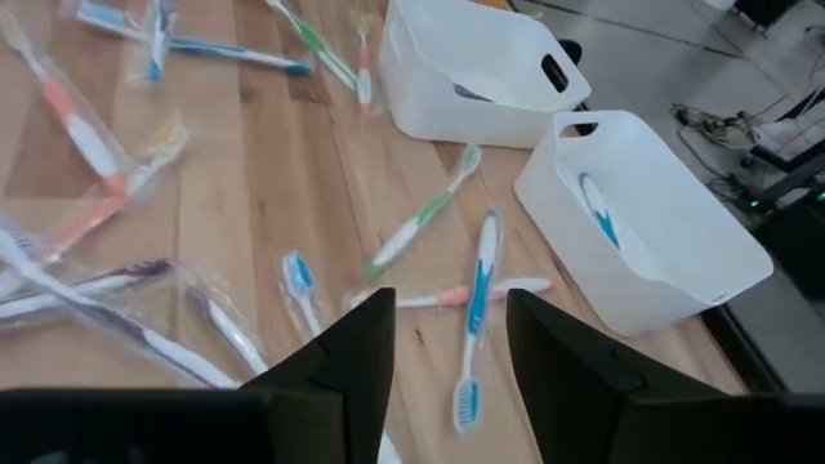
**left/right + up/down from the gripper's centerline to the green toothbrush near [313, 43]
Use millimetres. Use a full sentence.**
The gripper is lined up with the green toothbrush near [313, 43] once it moves 113 mm to the left and 90 mm up.

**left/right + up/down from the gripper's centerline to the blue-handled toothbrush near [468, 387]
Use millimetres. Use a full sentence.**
The gripper is lined up with the blue-handled toothbrush near [468, 387] once it moves 24 mm to the right and 124 mm down.

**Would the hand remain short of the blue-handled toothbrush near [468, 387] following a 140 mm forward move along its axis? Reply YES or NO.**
NO

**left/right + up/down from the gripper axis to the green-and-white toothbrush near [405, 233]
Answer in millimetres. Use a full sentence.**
The in-plane displacement from the gripper axis to the green-and-white toothbrush near [405, 233] amounts to 17 mm to the left and 56 mm down.

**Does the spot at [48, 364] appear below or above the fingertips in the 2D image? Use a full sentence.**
In the 2D image, the spot at [48, 364] is below the fingertips.

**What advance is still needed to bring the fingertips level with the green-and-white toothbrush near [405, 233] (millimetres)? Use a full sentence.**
Along the gripper's pointing direction, the green-and-white toothbrush near [405, 233] lies ahead of the fingertips by 205 mm.

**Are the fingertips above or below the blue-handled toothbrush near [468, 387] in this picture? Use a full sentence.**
The fingertips appear above the blue-handled toothbrush near [468, 387] in the picture.

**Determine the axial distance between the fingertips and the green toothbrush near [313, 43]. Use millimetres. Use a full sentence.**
To be level with the green toothbrush near [313, 43], the gripper must still advance 370 mm.

